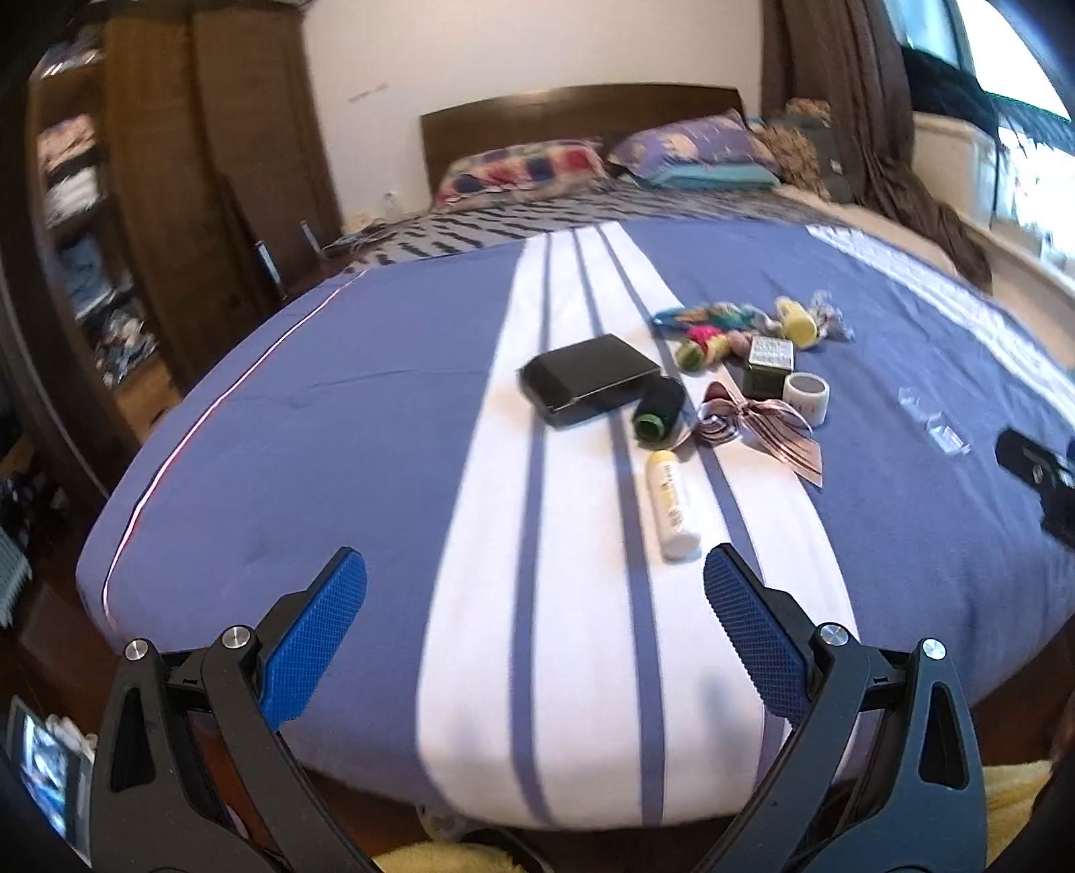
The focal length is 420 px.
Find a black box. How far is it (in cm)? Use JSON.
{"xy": [588, 380], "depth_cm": 28.9}
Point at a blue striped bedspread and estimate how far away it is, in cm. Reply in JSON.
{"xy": [377, 417], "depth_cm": 34.2}
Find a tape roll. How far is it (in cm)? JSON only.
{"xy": [807, 397], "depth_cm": 23.0}
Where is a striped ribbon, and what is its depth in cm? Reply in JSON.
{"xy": [760, 420], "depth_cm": 22.6}
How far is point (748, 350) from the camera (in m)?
0.307
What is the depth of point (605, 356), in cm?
31.2
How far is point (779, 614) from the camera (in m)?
0.072
